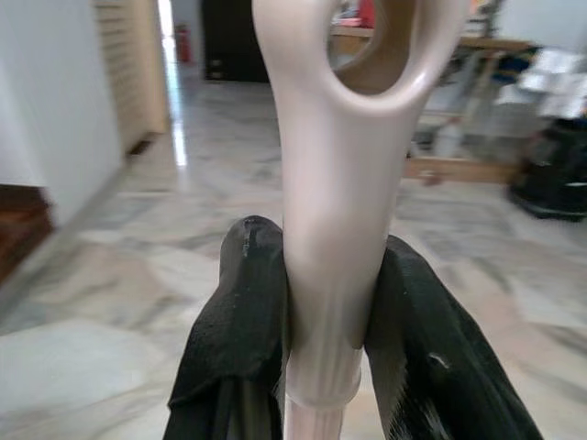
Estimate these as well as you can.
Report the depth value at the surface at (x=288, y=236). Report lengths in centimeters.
approximately 7.2cm
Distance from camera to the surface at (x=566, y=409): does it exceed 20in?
yes
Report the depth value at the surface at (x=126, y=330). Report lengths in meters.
approximately 0.954m
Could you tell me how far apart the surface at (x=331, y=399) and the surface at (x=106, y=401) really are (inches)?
approximately 36.1in
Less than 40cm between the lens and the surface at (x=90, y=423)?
no
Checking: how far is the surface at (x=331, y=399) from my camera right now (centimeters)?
approximately 9.9cm
